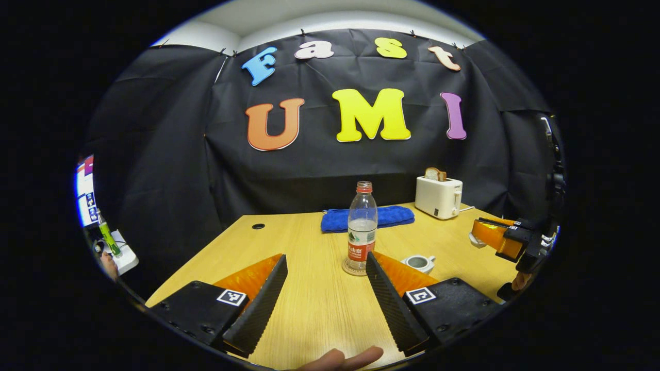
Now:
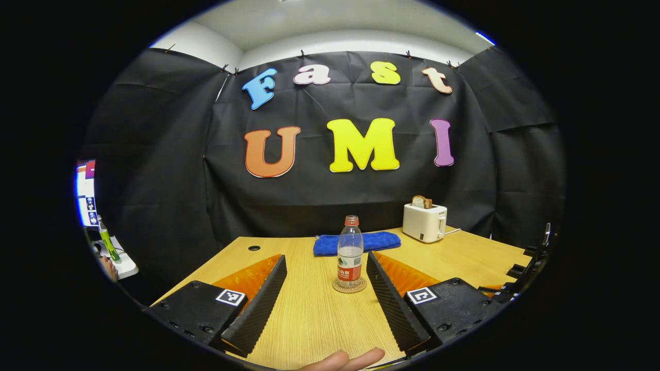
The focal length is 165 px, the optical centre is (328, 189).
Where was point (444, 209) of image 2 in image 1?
[460, 183]
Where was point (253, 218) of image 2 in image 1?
[257, 193]
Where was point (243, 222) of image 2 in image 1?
[247, 199]
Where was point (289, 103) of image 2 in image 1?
[291, 77]
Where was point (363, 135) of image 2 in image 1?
[371, 104]
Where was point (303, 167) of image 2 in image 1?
[309, 137]
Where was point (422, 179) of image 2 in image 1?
[435, 151]
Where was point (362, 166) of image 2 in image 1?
[371, 135]
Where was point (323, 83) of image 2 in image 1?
[326, 56]
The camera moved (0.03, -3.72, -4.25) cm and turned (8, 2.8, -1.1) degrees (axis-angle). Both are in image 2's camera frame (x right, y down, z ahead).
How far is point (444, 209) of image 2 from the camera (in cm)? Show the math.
In image 1: (460, 183)
Lens distortion: too large to triangulate
Depth ≈ 50.7 cm
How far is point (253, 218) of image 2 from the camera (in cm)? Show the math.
In image 1: (257, 193)
Lens distortion: too large to triangulate
Depth ≈ 72.1 cm
